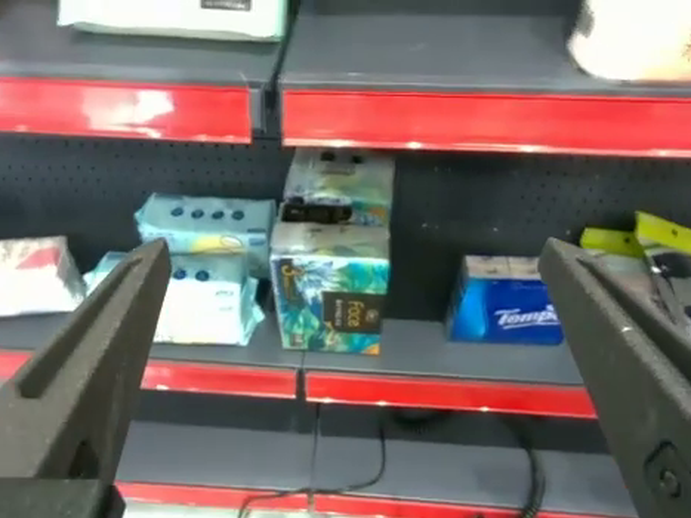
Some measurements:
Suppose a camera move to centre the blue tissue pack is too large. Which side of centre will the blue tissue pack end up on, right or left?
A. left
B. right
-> A
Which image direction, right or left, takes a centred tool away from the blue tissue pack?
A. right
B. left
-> B
